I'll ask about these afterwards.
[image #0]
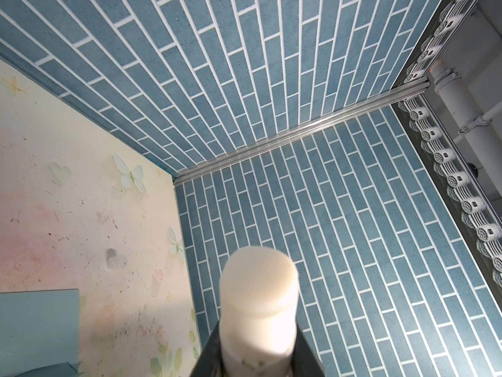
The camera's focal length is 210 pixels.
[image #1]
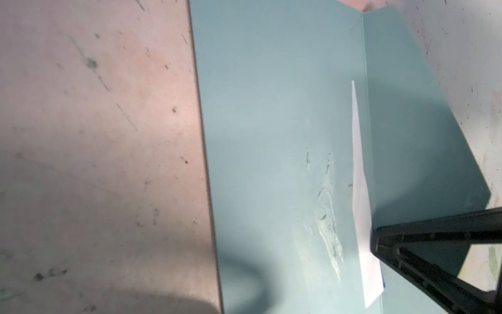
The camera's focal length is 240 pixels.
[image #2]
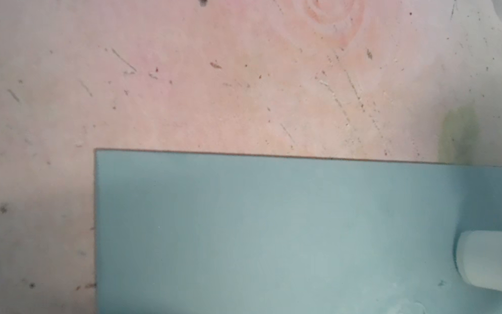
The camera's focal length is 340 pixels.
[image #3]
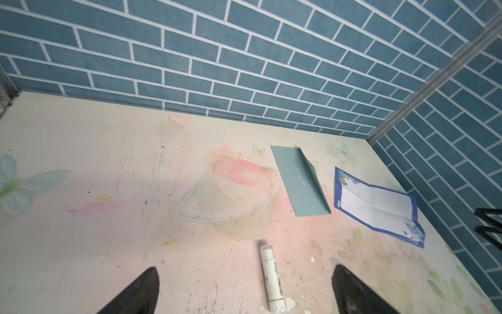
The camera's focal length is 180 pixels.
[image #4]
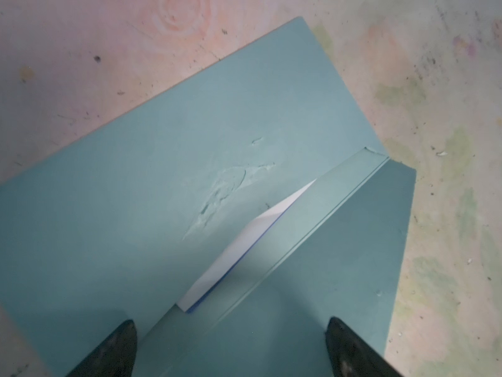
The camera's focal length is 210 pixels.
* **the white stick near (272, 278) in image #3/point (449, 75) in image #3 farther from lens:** Point (449, 75) in image #3
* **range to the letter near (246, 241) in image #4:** 12 cm
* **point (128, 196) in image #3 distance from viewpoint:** 32 cm
